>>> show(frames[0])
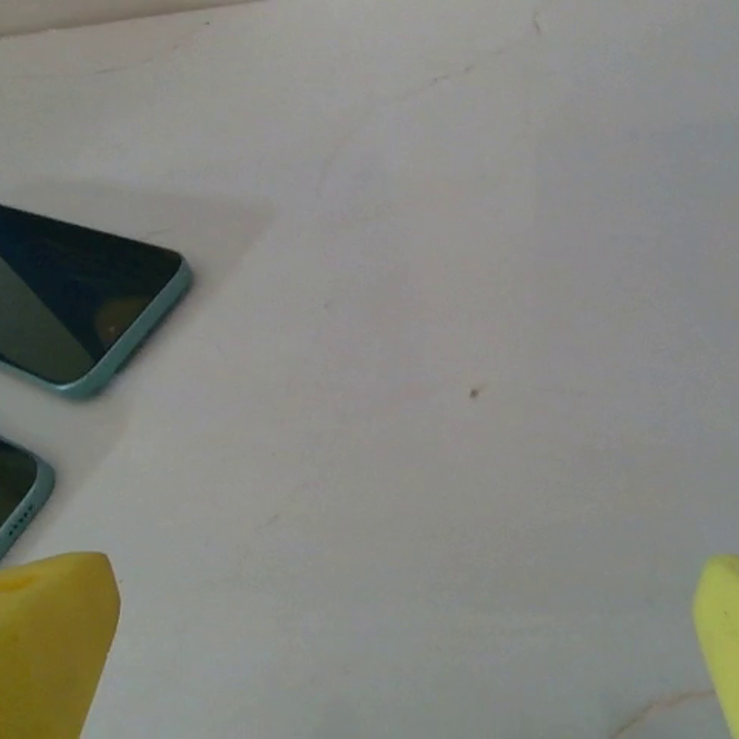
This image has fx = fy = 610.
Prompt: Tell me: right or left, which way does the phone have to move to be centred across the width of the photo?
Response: right

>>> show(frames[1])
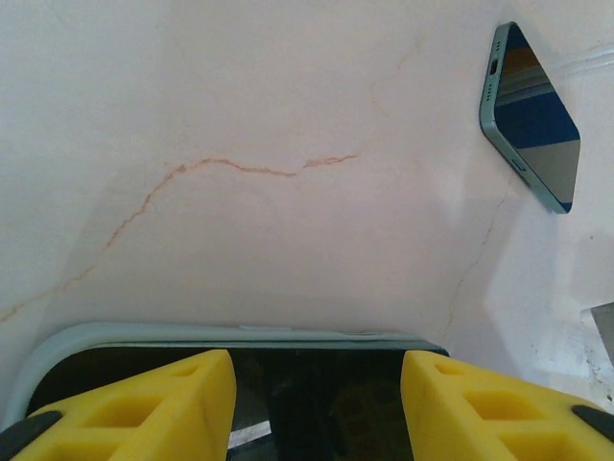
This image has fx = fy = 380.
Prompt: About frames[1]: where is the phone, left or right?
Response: right

